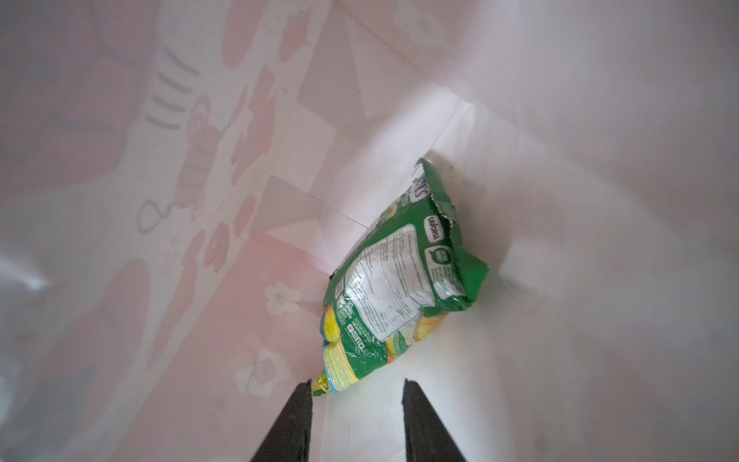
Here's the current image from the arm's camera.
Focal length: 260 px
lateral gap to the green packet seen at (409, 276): 3.7 centimetres right
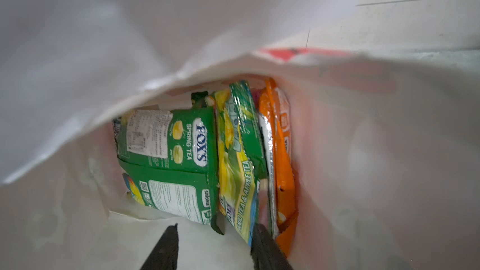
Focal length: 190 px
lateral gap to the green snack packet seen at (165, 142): 4.9 centimetres left
